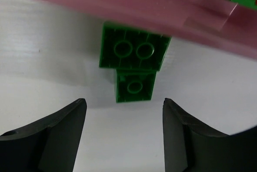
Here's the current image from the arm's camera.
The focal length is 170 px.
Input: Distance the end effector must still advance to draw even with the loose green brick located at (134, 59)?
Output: 0.6in
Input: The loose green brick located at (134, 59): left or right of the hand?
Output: right
